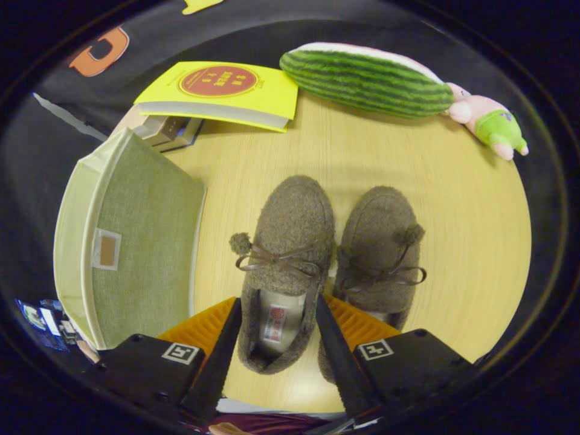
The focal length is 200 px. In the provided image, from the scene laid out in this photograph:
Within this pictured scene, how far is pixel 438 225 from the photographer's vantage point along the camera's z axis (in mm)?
201

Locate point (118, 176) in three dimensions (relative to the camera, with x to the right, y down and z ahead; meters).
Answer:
(-0.163, -0.047, 0.126)

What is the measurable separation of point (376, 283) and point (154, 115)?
412 mm

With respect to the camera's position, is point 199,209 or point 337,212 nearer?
point 337,212

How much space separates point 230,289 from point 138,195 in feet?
0.561

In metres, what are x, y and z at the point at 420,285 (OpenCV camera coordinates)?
(0.163, 0.094, 0.185)

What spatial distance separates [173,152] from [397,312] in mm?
448

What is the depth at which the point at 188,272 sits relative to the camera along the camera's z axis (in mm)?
234

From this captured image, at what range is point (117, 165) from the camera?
4.87 inches

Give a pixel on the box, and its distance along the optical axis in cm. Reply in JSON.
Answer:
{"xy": [143, 236], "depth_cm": 16.2}

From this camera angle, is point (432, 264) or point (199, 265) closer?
point (432, 264)

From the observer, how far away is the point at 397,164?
0.769 ft

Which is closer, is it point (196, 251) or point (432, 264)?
point (432, 264)

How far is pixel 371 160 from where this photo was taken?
0.797 ft

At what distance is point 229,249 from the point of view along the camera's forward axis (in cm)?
24.2

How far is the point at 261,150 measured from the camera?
27.9 cm

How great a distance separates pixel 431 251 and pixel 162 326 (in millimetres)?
357

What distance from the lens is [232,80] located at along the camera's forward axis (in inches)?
9.28
